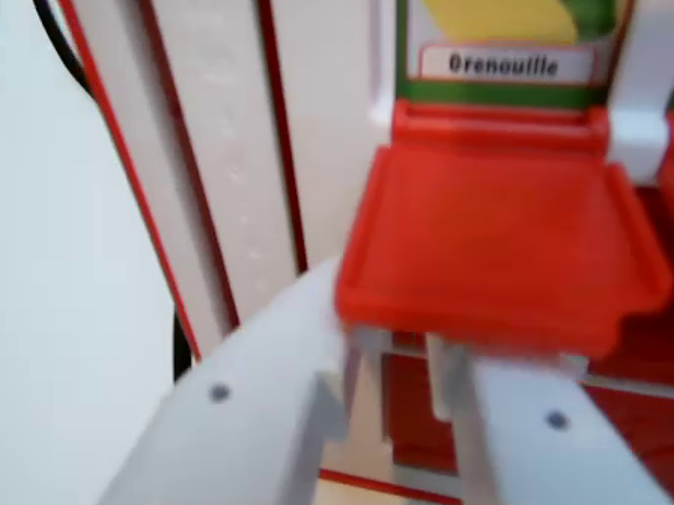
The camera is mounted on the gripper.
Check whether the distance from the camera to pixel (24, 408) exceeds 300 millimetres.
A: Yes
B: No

B

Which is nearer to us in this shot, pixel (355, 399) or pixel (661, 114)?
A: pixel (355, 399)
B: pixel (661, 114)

B

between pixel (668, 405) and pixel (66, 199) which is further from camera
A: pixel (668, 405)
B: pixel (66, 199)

B

